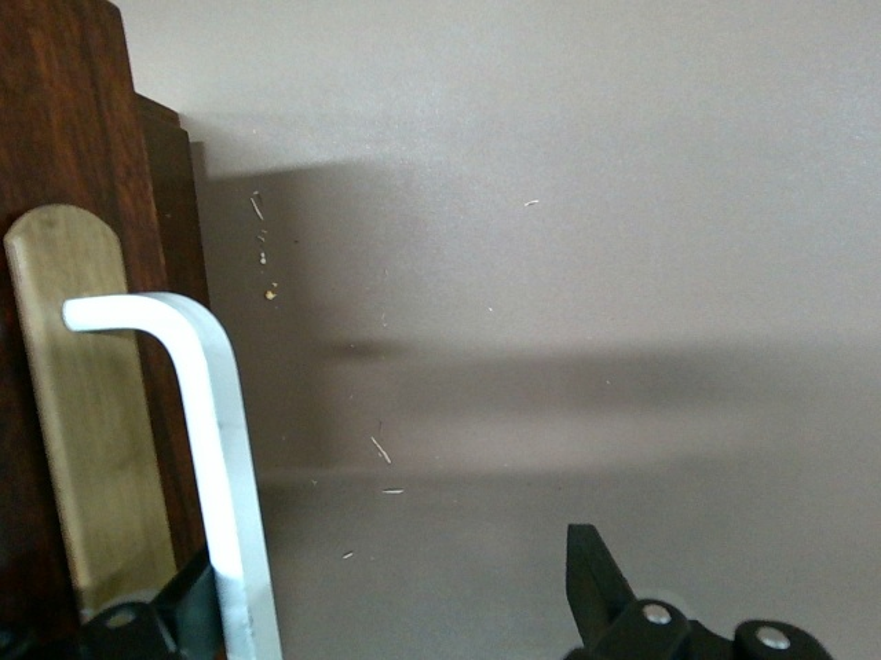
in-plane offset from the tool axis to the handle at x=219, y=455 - Left: 3.9 cm / up: 4.0 cm.
